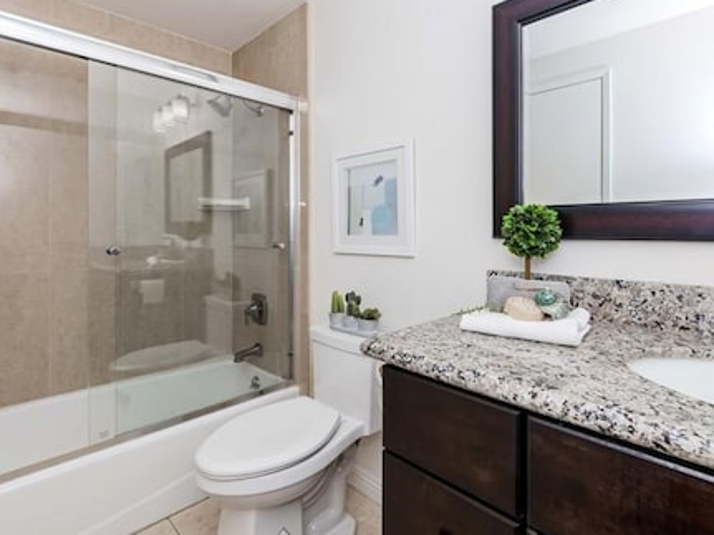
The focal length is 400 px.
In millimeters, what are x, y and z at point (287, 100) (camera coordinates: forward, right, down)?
(1991, -351, -861)

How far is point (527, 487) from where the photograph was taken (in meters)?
0.64

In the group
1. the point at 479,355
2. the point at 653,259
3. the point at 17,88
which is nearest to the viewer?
the point at 479,355

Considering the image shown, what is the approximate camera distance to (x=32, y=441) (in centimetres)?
190

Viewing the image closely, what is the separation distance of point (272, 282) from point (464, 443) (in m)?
1.61

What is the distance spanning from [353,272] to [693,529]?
56.2 inches

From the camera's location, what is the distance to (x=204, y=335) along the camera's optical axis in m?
2.14

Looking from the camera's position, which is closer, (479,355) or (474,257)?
(479,355)

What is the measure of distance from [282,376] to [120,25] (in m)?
2.08

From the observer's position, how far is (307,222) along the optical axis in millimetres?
2071

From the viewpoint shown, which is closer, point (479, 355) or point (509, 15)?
point (479, 355)

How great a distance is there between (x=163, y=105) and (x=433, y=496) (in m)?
1.91

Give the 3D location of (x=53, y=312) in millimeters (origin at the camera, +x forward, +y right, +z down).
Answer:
(2013, -1467, 205)

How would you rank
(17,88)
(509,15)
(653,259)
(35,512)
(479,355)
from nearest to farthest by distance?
(479,355)
(653,259)
(509,15)
(35,512)
(17,88)

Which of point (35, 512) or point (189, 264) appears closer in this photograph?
point (35, 512)

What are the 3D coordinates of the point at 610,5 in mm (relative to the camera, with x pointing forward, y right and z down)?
(979, 667, -690)

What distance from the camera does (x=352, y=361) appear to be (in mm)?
1593

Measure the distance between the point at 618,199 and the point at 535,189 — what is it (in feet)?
0.71

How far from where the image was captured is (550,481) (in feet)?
1.98

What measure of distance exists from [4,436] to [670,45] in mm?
2782

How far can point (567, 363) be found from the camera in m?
0.72

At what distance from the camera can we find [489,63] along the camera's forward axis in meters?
1.24

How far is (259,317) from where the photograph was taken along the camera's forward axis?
7.18 ft
